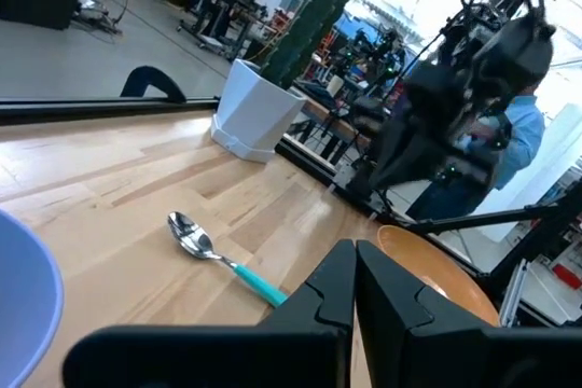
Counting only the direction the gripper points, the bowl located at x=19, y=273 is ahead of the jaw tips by 2.0 inches.
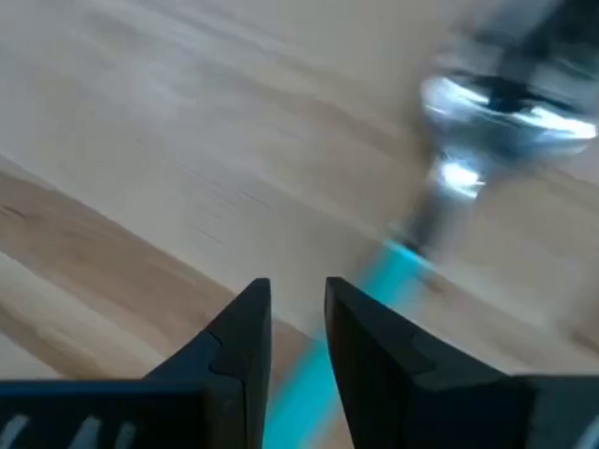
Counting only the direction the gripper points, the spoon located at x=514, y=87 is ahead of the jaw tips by 0.6 inches.
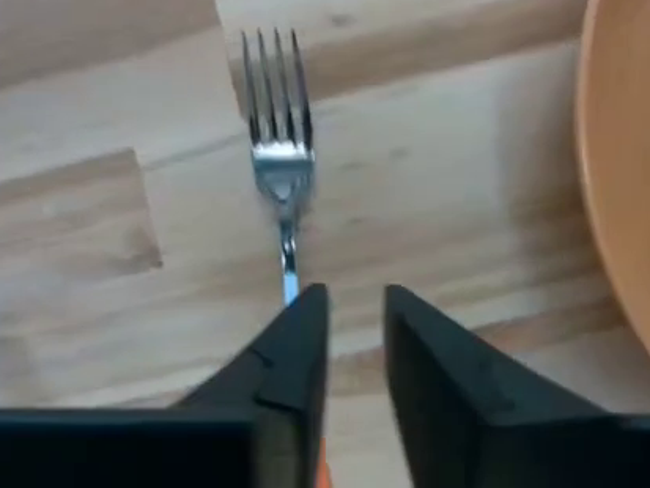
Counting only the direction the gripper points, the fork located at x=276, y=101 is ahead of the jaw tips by 3.5 inches.
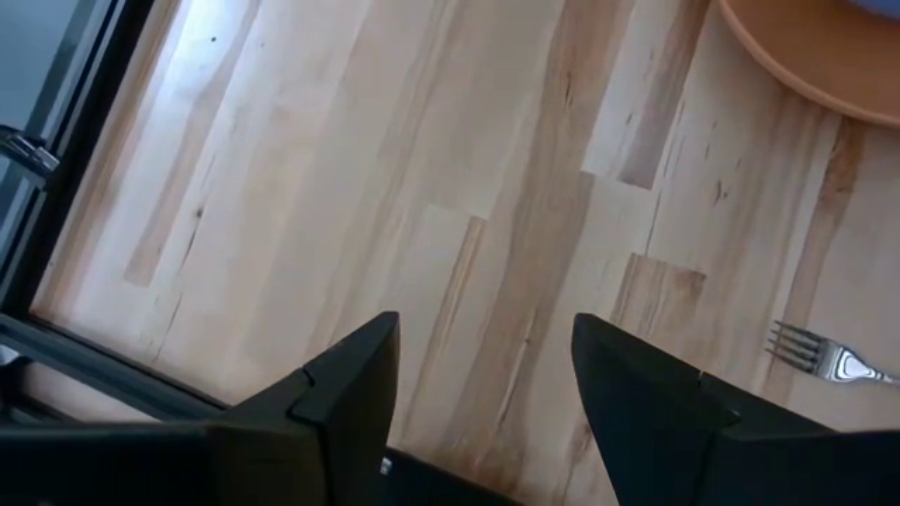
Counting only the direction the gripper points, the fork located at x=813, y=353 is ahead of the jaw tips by 5.0 inches.
